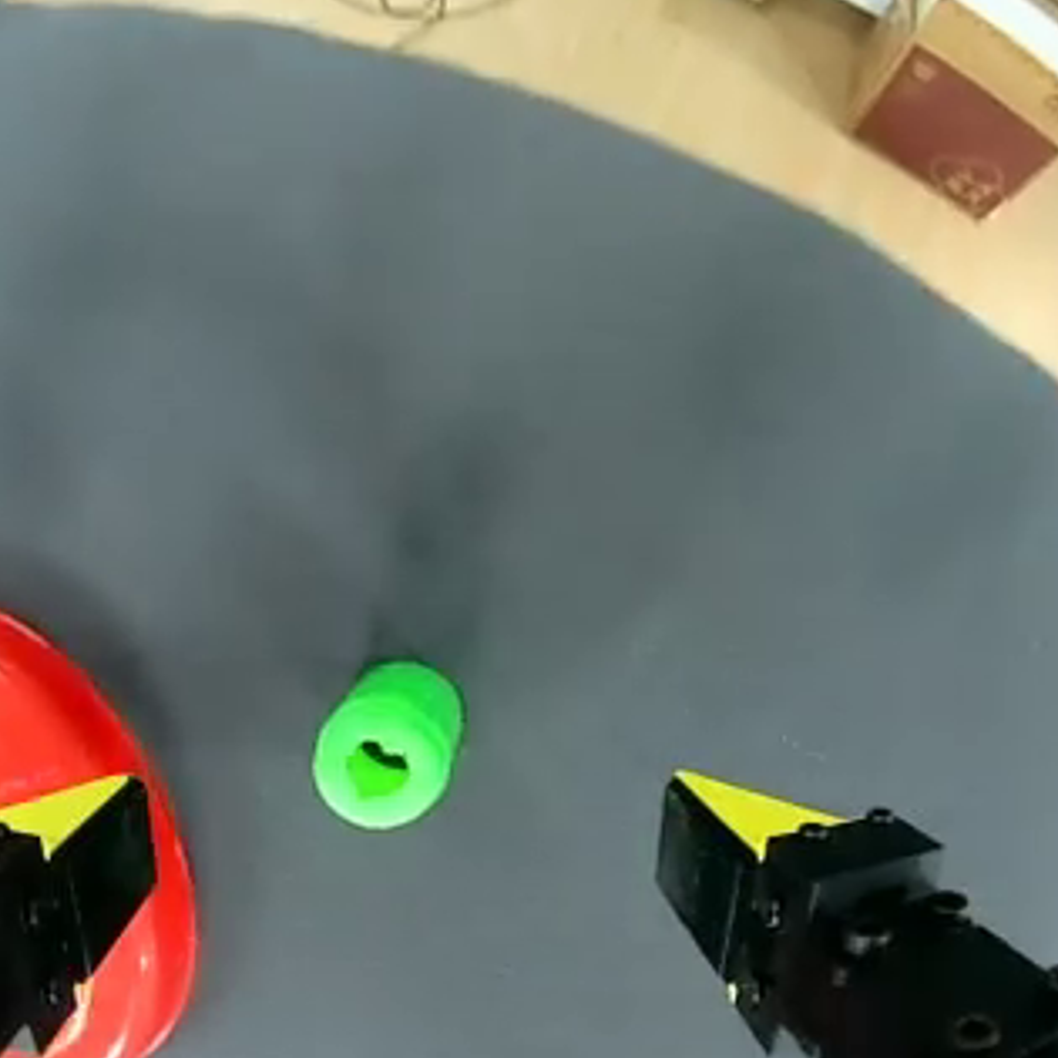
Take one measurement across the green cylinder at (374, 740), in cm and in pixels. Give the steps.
True span ~ 2.5 cm
Opposite edges: (323, 723), (450, 765)
Span in the image = sqrt((450 - 323)**2 + (765 - 723)**2) = 134 px
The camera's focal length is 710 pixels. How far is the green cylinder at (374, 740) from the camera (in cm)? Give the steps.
Distance = focal length * true span / span in the image = 710 * 2.5 / 134 = 13.2 cm
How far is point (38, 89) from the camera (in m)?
0.197
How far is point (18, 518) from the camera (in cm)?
18.5
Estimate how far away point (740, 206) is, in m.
0.176
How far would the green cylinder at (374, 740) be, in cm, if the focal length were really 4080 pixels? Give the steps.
Distance = focal length * true span / span in the image = 4080 * 2.5 / 134 = 76.1 cm
